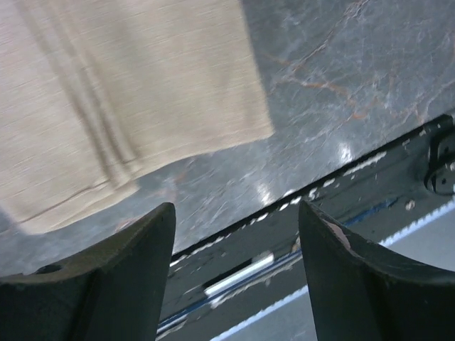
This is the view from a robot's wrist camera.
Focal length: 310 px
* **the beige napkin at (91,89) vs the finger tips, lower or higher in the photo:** Higher
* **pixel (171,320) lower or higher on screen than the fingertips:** Lower
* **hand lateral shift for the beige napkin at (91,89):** Left by 8.2 cm
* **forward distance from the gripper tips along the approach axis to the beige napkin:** 6.7 cm
